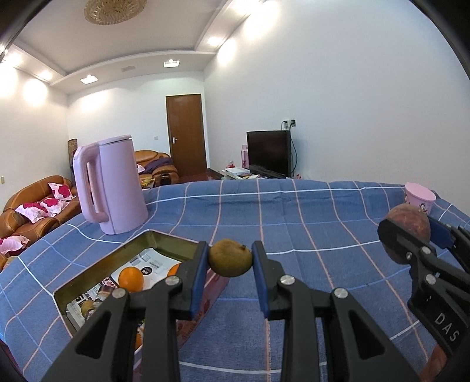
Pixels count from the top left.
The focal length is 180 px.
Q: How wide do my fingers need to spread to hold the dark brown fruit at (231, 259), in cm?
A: In reality, the dark brown fruit at (231, 259) is 2.7 centimetres wide.
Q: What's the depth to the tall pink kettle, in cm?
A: The tall pink kettle appears at a camera distance of 30.2 centimetres.
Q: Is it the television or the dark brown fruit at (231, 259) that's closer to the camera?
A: The nearer to the camera, of the television and the dark brown fruit at (231, 259), is the dark brown fruit.
